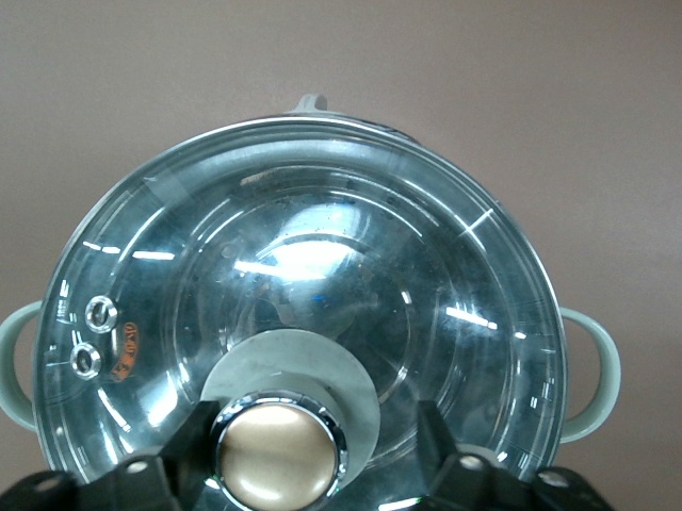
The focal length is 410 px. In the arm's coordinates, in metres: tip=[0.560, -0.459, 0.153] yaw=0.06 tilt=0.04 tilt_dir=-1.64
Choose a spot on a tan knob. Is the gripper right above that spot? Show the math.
Tan knob: at (280, 456)
Where the gripper would land: (318, 416)
Gap right in the image: about -0.009 m
Gap up in the image: about 0.006 m (measured parallel to the ground, though from here the point appears below the landing spot)
Image right, in the arm's axes = (cos(yaw), sin(yaw)) = (cos(0.06), sin(0.06)) = (0.998, 0.060)
Image up, in the arm's axes = (-sin(yaw), cos(yaw)) = (-0.060, 0.998)
Move = gap right * image right + gap up * image up = -0.009 * (0.998, 0.060) + 0.006 * (-0.060, 0.998) = (-0.009, 0.005) m
New position = tip + move = (0.560, -0.459) + (-0.009, 0.005) = (0.551, -0.454) m
Distance to move = sqrt((-0.009)^2 + 0.005^2) = 0.010 m
Lined up (within 0.02 m)? 0.010 < 0.02, so yes
